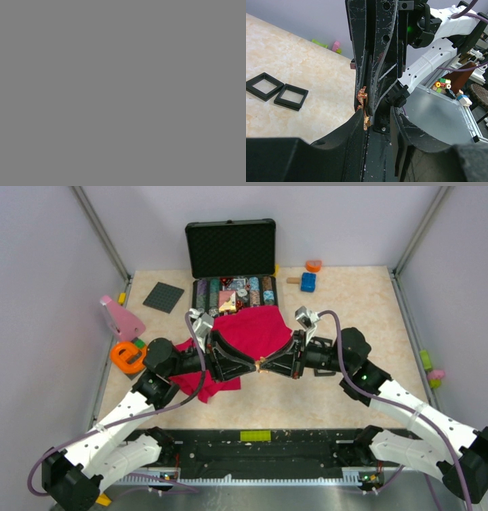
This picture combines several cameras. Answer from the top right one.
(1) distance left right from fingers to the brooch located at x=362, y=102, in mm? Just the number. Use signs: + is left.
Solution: +15
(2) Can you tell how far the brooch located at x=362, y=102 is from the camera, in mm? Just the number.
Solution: 163
